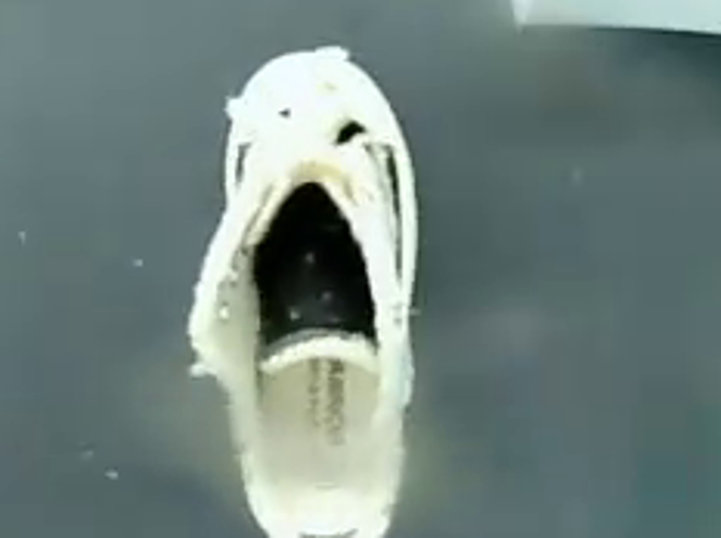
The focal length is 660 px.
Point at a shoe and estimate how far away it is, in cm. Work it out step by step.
Position in the image: (310, 261)
Edge pixels: (193, 306), (410, 315)
Apparent size = sqrt((410 - 193)^2 + (315 - 306)^2) = 217 px
True size: about 9.1 cm
Depth = focal length * true size / apparent size = 660 * 9.1 / 217 = 27.7 cm
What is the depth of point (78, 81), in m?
0.35
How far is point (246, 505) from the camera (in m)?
0.34
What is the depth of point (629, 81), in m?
0.40
